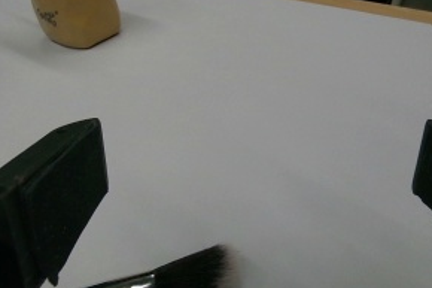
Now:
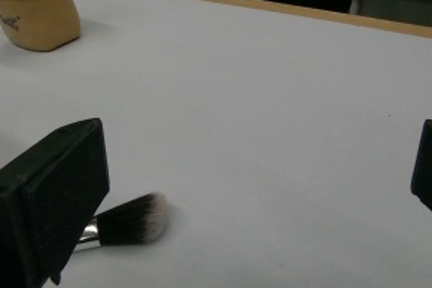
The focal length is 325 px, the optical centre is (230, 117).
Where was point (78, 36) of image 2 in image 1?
[117, 32]
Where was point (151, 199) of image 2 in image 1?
[221, 256]
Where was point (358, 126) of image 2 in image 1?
out of view
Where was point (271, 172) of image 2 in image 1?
[359, 215]
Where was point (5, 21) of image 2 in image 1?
[42, 16]
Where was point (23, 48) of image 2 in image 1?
[61, 45]
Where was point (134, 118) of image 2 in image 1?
[186, 134]
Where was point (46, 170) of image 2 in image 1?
on the gripper
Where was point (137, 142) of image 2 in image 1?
[192, 166]
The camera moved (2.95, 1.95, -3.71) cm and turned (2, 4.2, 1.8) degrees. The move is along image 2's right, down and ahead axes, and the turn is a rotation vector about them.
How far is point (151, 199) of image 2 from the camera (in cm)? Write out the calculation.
Same point in image 1: (221, 256)
Lens distortion: small
Corrected for the turn = (221, 256) rotated by (-2, -4.2, -1.8) degrees = (201, 271)
Shift in y = 271 − 199 = 72 px
Pixels from centre = 271 − 117 = 154 px
Depth = (focal length × move down − pixels from centre × move ahead) ÷ shift = (325 × 1.95 − 154 × (-3.71)) ÷ 72 = (633.75 − (-571.34)) ÷ 72 = 1205.09 ÷ 72 = 16.7 cm
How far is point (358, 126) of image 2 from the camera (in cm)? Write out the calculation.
Same point in image 1: out of view, so can't triangulate
Depth ≈ 24.0 cm
